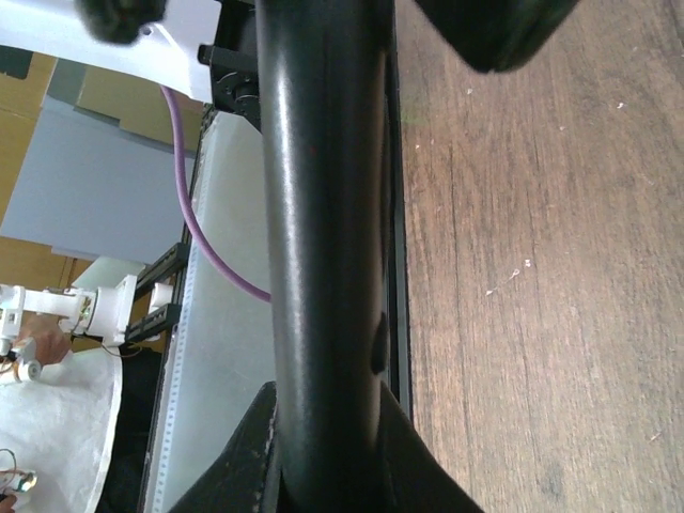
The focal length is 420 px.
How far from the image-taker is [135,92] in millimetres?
3084

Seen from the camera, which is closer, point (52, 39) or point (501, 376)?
point (501, 376)

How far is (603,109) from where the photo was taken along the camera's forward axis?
0.220 metres

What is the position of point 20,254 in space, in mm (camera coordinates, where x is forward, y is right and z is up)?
(3089, -2390, 11)

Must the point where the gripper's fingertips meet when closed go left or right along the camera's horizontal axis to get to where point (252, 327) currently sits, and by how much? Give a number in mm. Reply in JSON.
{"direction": "left", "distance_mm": 102}

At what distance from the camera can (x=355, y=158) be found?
51 millimetres

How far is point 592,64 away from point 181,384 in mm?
625

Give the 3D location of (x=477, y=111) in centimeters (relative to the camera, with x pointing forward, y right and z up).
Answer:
(29.0, 9.6, 10.1)

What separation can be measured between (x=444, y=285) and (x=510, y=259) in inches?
1.94

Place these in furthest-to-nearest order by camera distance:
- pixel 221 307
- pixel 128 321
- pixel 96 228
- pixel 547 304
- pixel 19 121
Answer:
pixel 19 121, pixel 96 228, pixel 128 321, pixel 221 307, pixel 547 304

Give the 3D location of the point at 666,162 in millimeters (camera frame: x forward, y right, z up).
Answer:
(191, 151, 43)

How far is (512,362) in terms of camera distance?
0.228 m

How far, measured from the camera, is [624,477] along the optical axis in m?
0.176

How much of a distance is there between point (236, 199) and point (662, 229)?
53.1cm

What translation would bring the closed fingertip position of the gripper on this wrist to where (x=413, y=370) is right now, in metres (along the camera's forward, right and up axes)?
(0.187, 0.048, -0.043)

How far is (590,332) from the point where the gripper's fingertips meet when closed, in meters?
0.159

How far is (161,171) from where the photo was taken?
3.092 m

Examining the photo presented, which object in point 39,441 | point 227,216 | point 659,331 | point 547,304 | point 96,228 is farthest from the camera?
point 96,228

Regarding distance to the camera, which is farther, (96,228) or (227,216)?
(96,228)

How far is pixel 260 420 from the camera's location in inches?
2.69

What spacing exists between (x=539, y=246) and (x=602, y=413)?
0.089m

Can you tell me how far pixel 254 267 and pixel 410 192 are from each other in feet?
0.834

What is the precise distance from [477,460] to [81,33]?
358 millimetres

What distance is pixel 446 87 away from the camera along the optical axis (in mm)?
320

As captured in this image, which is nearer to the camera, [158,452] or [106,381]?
[158,452]

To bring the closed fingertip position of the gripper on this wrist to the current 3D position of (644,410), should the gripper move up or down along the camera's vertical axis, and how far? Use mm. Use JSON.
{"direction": "down", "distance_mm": 31}

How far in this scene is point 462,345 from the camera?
0.256 m
